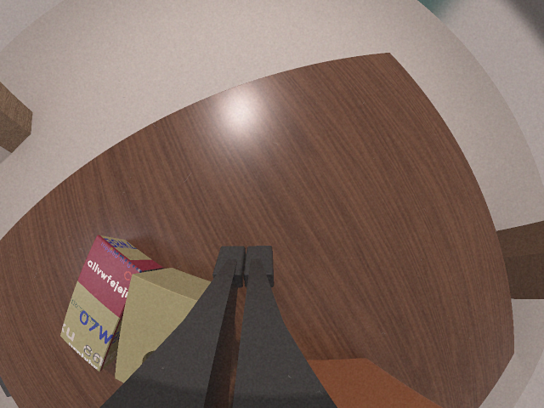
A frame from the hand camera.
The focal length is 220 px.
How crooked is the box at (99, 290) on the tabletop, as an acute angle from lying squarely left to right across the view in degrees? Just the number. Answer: 62
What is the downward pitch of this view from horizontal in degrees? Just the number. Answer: 75
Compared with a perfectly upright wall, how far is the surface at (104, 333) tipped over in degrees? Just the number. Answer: 90
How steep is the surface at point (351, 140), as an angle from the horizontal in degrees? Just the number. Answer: 0
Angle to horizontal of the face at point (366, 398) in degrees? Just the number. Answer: 90
